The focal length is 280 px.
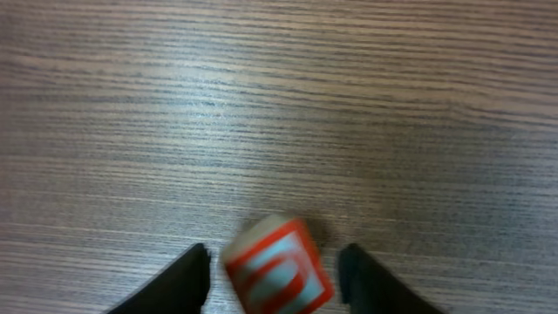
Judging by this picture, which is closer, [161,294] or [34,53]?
[161,294]

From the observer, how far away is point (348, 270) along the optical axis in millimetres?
91

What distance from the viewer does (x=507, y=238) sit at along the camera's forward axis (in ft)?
0.376

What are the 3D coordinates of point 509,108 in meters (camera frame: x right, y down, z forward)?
(0.091, -0.020, 0.111)

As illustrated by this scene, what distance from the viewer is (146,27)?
0.412 feet

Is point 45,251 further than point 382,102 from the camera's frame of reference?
Yes

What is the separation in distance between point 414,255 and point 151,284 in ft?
0.338

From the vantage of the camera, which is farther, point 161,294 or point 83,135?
point 83,135

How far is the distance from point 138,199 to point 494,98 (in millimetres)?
159

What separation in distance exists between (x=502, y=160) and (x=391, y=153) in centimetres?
4.4

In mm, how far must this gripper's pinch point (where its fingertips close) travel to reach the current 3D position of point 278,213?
31

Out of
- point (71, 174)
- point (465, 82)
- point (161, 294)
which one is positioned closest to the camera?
point (161, 294)

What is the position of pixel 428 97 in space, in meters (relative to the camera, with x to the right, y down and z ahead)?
(0.060, -0.025, 0.115)

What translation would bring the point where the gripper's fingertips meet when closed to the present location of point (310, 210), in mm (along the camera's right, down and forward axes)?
(14, -11, 27)

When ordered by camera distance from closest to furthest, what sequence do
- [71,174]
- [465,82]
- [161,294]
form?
[161,294] < [465,82] < [71,174]

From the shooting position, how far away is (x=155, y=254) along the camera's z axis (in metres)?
0.132

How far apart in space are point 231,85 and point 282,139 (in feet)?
0.107

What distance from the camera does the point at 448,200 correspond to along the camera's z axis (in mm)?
116

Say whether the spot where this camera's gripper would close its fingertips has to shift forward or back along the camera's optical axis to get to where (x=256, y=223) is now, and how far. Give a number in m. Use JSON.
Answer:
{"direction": "forward", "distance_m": 0.031}

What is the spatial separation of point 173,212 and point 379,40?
116 millimetres

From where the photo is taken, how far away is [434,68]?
0.372ft

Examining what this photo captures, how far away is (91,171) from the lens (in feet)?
0.437

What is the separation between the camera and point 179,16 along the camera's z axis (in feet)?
0.406

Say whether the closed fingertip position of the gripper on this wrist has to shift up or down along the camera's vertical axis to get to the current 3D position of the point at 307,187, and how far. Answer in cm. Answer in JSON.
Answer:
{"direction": "up", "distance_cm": 2.1}

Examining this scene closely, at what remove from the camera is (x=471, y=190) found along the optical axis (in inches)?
4.53

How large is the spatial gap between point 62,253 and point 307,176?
12.6 cm

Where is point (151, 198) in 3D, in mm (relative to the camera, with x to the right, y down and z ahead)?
(-60, 19, 131)
